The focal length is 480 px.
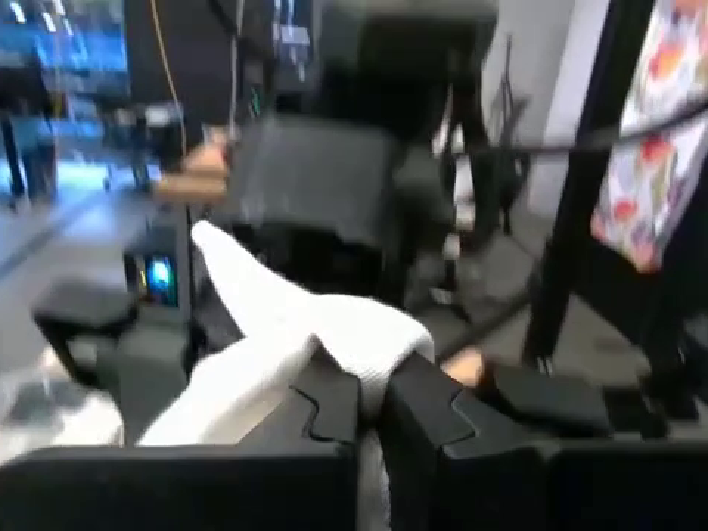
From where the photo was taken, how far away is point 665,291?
240.6cm

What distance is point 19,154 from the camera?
11.906ft

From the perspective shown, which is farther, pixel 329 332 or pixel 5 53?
pixel 5 53

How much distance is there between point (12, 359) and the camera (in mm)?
1960

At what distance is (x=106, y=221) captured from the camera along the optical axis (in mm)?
3543

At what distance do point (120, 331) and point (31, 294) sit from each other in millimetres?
2844

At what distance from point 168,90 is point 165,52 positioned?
0.945 ft

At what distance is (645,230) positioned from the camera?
2545 millimetres

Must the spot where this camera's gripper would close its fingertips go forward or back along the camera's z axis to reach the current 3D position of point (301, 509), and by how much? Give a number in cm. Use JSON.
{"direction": "back", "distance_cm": 7.4}

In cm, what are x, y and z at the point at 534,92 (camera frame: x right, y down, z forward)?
(150.0, -145.1, 413.2)

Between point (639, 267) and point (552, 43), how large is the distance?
229.2cm

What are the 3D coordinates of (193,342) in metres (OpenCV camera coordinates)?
(-0.054, 0.026, 0.157)

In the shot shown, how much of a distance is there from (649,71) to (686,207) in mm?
968

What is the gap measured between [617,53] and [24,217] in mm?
4037

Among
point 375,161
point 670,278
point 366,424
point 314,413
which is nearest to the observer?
point 314,413

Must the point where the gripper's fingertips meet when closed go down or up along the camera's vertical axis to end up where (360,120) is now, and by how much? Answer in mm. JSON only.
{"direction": "up", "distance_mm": 72}

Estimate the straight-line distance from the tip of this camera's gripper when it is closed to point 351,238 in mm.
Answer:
31

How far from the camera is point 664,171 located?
242.7 centimetres

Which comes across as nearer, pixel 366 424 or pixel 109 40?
pixel 366 424

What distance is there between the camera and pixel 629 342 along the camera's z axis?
2685mm

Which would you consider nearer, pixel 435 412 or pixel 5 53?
pixel 435 412

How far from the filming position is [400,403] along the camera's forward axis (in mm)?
72

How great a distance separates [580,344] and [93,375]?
9.134 ft

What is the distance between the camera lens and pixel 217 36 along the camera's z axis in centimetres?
368.6

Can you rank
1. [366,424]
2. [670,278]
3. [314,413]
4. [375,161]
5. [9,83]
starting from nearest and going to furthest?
1. [314,413]
2. [366,424]
3. [375,161]
4. [670,278]
5. [9,83]

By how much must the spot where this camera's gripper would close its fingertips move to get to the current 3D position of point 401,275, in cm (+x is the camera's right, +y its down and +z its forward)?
(1.4, -1.7, 4.1)

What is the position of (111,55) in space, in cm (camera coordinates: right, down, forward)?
(-195.1, -168.9, 367.5)
